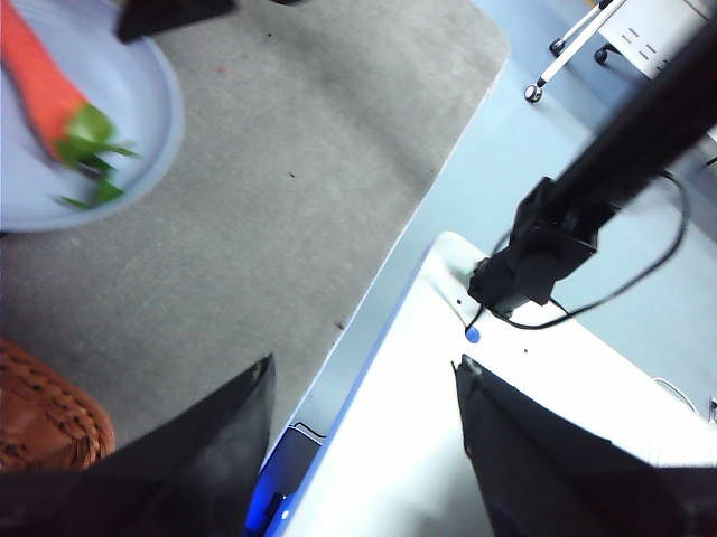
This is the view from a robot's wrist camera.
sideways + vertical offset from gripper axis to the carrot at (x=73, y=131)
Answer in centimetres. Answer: left by 22.0 centimetres; up by 3.5 centimetres
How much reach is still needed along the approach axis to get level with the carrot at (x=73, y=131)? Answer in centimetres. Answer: 28.0 centimetres
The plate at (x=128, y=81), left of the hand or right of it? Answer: left
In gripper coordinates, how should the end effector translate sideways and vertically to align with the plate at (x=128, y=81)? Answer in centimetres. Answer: left by 20.9 centimetres; up by 7.0 centimetres
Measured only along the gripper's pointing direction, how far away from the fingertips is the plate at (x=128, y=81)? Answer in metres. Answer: 0.364 metres
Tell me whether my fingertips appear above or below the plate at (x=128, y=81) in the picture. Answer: below
